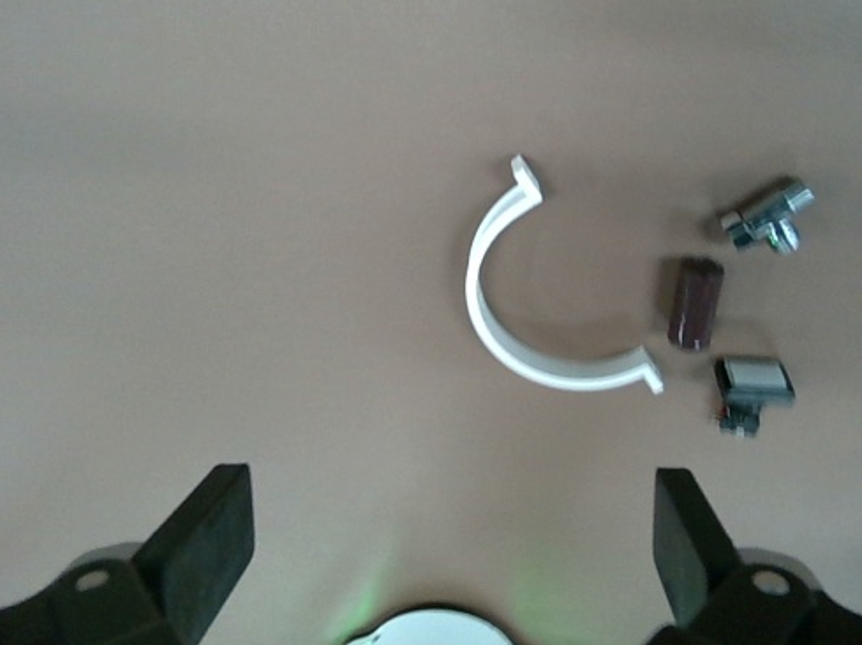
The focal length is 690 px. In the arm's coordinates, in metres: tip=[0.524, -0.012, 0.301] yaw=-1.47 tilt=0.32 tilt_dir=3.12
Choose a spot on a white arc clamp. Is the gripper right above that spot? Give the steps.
White arc clamp: at (505, 346)
Spot straight below the gripper: (496, 155)
Gap right in the image: about 0.004 m
Gap up in the image: about -0.140 m
Image right, in the arm's axes = (cos(yaw), sin(yaw)) = (cos(-1.47), sin(-1.47)) = (0.101, -0.995)
Image up, in the arm's axes = (-sin(yaw), cos(yaw)) = (0.995, 0.101)
Move = gap right * image right + gap up * image up = 0.004 * (0.101, -0.995) + (-0.140) * (0.995, 0.101) = (-0.139, -0.018) m
New position = tip + move = (0.524, -0.012) + (-0.139, -0.018) = (0.385, -0.030) m
Distance to move = sqrt((-0.139)^2 + (-0.018)^2) = 0.140 m
Lined up (within 0.02 m)? 0.140 >= 0.02, so no
